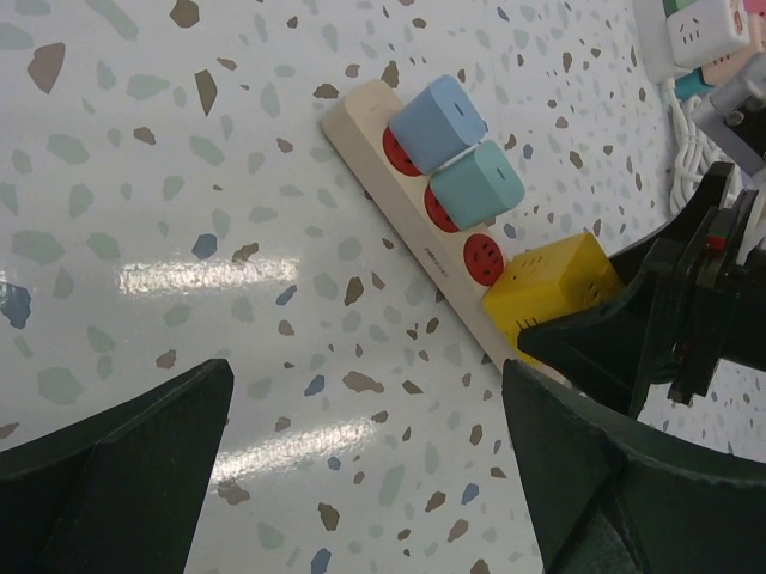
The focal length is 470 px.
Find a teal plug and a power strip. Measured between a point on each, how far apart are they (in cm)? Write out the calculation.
Teal plug: pixel (480, 188), depth ~ 27.5 cm
Power strip: pixel (354, 126), depth ~ 28.2 cm
Gap across the image ~ 8.4 cm
Depth gap = 28.2 - 27.5 = 0.7 cm
Total distance = sqrt(gap across the image**2 + depth gap**2) = sqrt(8.4**2 + 0.7**2) = 8.4 cm
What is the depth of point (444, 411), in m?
0.34
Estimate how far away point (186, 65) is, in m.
0.26
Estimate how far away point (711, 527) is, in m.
0.06
